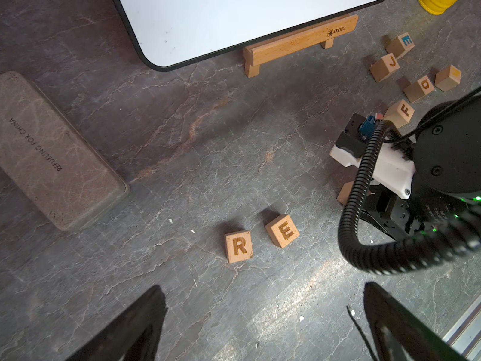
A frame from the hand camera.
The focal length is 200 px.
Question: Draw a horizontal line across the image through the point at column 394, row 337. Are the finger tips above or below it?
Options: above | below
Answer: above

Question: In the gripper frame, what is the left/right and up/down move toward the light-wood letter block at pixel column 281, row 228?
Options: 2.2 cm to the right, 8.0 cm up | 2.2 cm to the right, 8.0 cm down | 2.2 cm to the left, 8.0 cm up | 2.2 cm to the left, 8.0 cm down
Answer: 2.2 cm to the right, 8.0 cm down

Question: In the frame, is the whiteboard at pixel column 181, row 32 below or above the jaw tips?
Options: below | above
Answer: above

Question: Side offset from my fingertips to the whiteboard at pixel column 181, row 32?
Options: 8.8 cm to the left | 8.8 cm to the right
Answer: 8.8 cm to the left

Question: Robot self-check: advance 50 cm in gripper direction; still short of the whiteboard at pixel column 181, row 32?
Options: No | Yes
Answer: No

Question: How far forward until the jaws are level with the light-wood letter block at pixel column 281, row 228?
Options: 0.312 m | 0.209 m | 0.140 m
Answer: 0.140 m

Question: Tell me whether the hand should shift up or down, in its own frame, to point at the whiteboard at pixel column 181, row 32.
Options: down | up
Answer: up

